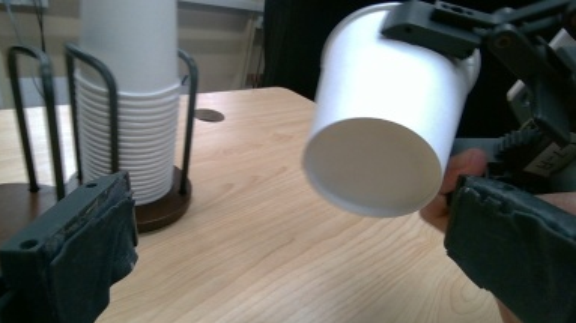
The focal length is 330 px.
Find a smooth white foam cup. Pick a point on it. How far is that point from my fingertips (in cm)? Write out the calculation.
Where the fingertips would meet: at (286, 186), depth ≈ 11.2 cm
Smooth white foam cup: at (393, 89), depth ≈ 12.6 cm
Ahead = object depth - fingertip depth = 12.6 - 11.2 = 1.4 cm
Right of the fingertips ≈ 4.3 cm
Down from the fingertips ≈ -3.7 cm
Total distance = √(ahead² + right² + down²) = √(1.4² + 4.3² + (-3.7)²) = 5.8 cm
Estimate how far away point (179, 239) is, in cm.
26.9
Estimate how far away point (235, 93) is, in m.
0.605
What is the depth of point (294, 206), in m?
0.340
